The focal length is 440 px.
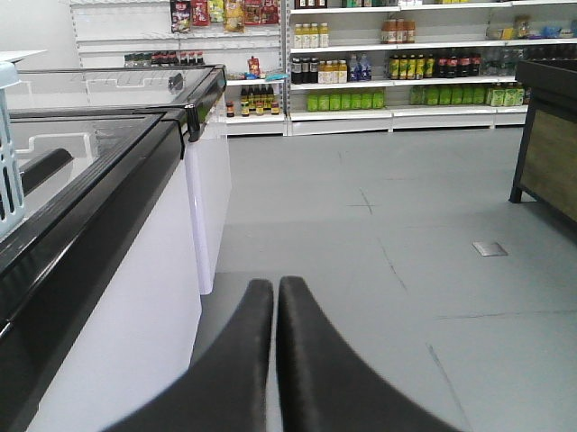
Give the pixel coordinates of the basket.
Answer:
(9, 172)

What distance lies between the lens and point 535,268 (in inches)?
72.76

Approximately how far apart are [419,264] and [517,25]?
3049mm

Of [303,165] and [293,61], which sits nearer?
[303,165]

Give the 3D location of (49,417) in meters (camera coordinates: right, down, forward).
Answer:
(-0.185, 0.180, 0.363)

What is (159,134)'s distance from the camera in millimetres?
765

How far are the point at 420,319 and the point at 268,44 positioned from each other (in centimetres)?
305.1

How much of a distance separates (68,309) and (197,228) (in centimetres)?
70.7

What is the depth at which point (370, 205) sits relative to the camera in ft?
8.133

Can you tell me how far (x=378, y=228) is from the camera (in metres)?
2.226

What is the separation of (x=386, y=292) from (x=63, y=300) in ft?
4.949

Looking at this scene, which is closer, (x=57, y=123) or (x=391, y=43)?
(x=57, y=123)

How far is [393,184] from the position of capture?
276.5cm

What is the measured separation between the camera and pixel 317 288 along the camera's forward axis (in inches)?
69.23

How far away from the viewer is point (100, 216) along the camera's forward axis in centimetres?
46.3

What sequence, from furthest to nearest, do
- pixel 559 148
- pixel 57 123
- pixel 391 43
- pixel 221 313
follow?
pixel 391 43 > pixel 559 148 > pixel 221 313 > pixel 57 123

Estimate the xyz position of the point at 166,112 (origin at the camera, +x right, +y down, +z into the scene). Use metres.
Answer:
(-0.232, -0.174, 0.930)

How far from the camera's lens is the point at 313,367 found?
0.075 m

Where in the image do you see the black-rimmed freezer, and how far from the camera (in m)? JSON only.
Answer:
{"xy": [108, 172], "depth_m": 0.599}
